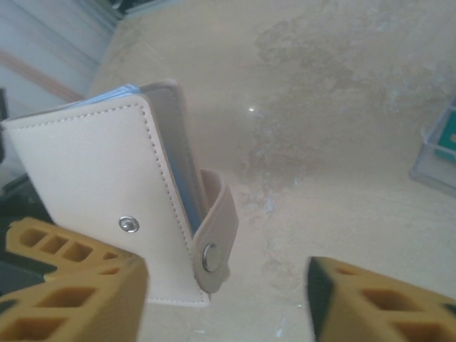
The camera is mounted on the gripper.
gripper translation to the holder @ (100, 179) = left 5 centimetres / up 2 centimetres / forward 3 centimetres
